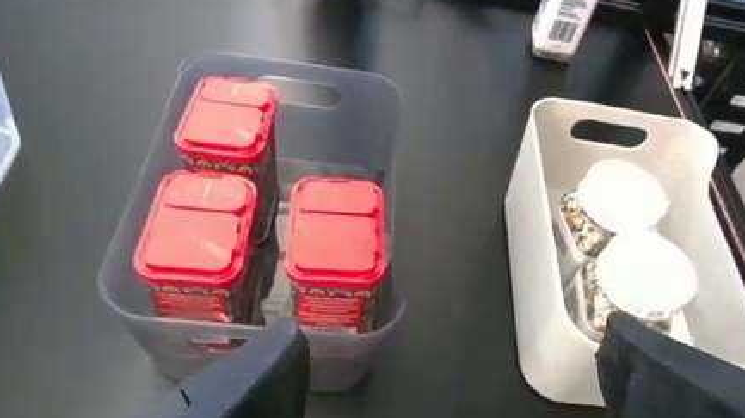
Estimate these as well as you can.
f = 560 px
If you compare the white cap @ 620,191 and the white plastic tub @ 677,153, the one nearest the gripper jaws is the white cap.
